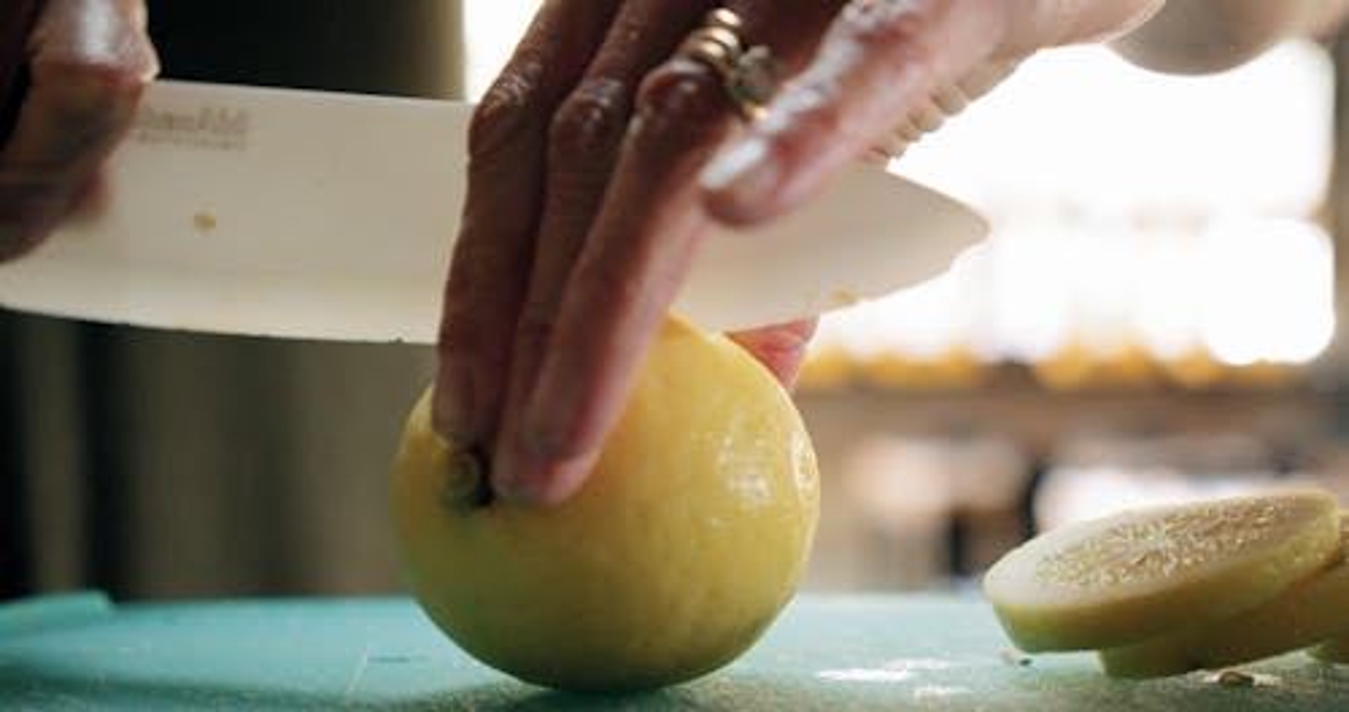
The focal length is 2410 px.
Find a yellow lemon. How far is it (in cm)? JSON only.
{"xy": [621, 532], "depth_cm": 38.9}
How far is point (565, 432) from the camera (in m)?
0.363
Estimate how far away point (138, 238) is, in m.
0.482
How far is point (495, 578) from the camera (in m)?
0.393
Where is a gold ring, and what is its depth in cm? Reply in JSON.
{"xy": [735, 60], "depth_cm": 37.0}
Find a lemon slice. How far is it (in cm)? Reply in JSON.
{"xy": [1158, 570], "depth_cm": 42.3}
